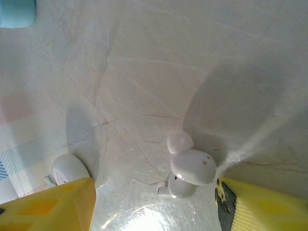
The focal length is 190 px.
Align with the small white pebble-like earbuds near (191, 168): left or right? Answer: right
